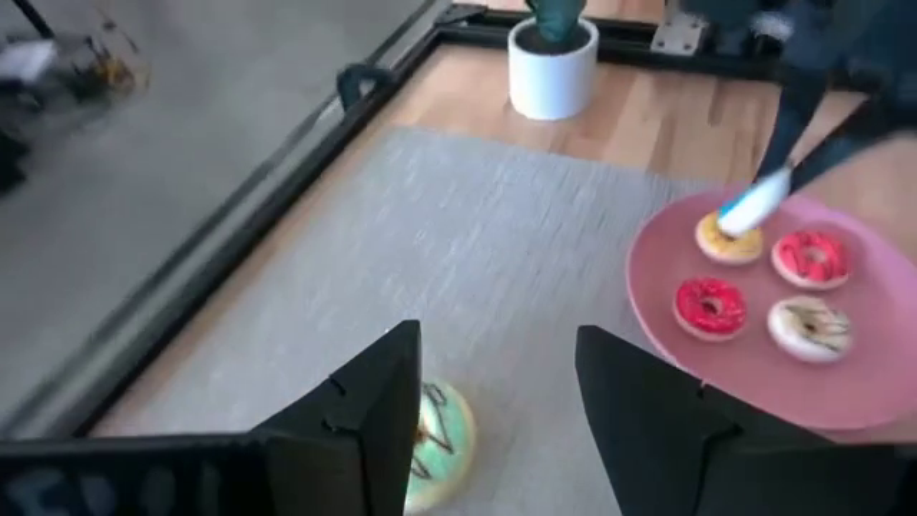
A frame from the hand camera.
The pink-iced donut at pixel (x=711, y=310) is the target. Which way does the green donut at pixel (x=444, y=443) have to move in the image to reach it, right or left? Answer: right
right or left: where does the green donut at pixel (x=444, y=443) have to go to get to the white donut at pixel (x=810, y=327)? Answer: right
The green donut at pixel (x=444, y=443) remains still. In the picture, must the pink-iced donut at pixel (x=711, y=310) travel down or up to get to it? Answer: down
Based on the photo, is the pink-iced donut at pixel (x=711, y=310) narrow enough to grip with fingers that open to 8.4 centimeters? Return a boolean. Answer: True
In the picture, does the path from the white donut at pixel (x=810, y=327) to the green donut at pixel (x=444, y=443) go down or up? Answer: down
